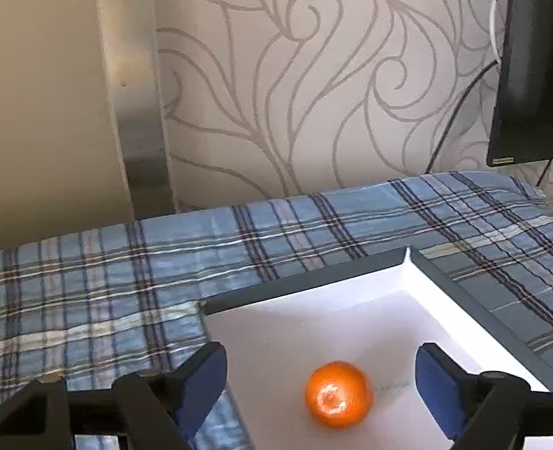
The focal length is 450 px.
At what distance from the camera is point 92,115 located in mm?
458

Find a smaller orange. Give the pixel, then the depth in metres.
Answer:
(339, 393), 0.235 metres

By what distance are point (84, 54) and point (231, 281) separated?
286 millimetres

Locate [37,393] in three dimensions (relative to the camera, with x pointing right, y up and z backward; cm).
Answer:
(-5.3, -3.5, -8.3)

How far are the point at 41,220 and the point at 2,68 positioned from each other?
185 mm

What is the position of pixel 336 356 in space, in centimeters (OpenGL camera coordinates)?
(4.0, -8.9, -29.5)

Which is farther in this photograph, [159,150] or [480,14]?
[480,14]

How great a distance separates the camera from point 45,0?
0.382m

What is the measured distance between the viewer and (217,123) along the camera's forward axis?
560 millimetres

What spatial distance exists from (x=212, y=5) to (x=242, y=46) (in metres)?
0.065

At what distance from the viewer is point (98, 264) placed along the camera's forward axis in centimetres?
38.8

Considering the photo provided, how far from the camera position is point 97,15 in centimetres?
40.7

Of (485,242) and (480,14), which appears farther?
(480,14)

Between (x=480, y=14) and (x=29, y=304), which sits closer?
(x=29, y=304)

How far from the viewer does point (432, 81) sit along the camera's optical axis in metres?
0.616

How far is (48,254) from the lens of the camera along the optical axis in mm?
383

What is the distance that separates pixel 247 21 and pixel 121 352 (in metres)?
0.397

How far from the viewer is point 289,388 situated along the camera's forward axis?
0.893 feet
